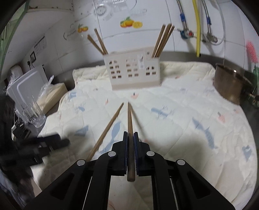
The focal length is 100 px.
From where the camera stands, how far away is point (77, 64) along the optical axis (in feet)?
1.57

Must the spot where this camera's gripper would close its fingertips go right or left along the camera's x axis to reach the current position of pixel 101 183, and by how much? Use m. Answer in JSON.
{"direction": "left", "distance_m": 0.017}

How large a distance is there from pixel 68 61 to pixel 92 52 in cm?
18.4

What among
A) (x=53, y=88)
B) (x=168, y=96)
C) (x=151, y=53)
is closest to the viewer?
(x=168, y=96)

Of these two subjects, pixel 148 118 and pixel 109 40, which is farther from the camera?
pixel 109 40

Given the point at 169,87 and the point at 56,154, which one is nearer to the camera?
the point at 56,154

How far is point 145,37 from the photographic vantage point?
357 mm

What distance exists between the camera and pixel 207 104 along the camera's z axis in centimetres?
22.6

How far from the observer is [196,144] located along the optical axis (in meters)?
0.15

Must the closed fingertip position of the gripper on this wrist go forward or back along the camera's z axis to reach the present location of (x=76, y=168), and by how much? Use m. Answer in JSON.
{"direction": "back", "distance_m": 0.075}

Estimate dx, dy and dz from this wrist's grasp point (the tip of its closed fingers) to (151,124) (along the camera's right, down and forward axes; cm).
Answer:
(4.9, -0.3, 8.6)

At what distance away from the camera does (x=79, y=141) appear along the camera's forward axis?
212mm

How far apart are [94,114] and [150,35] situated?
0.41 metres

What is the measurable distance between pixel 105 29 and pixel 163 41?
30.2 centimetres

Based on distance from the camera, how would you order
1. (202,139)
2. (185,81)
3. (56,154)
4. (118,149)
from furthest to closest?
(185,81) → (56,154) → (202,139) → (118,149)

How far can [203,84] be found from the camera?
1.042ft

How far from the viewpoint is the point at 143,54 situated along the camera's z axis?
27.9cm

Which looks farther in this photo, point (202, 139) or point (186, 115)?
point (186, 115)

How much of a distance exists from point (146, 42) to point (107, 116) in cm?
37.0

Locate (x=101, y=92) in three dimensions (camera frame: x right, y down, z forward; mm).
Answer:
(-112, -71, 391)

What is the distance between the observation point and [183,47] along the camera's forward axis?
1.144ft

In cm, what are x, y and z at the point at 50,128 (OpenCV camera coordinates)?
(-28.0, 6.8, 26.5)

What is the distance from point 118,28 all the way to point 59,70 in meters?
0.46

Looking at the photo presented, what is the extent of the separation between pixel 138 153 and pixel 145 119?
15.8cm

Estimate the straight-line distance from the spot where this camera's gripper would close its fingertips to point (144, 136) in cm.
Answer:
7.4

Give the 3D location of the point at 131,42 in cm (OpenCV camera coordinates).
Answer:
(1.2, -31.1, 38.1)

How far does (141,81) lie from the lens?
0.34m
